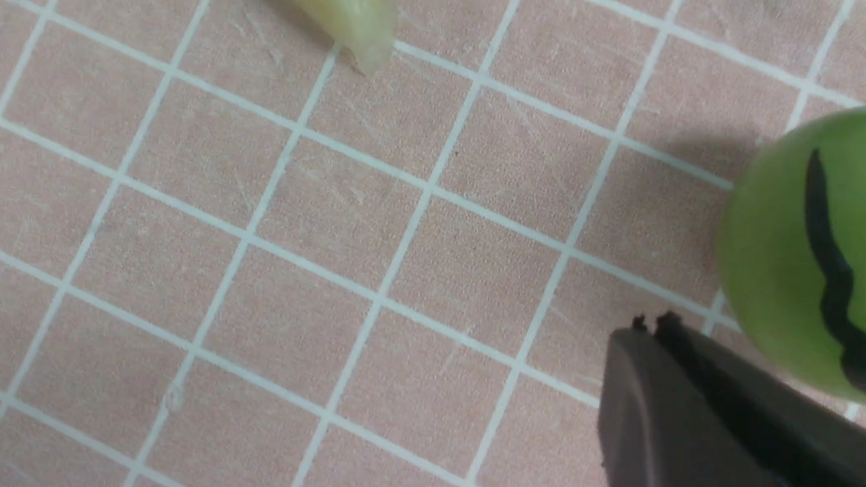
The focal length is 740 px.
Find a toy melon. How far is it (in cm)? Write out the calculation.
Position in the image: (792, 239)
Edges: (792, 131), (792, 375)
Apparent span = 375 - 131 = 244 px
Physical span ≈ 6.4 cm
Depth = focal length * physical span / apparent span = 740 * 6.4 / 244 = 19.4 cm
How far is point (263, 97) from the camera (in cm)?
25.6
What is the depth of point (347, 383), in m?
0.241
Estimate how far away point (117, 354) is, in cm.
24.8
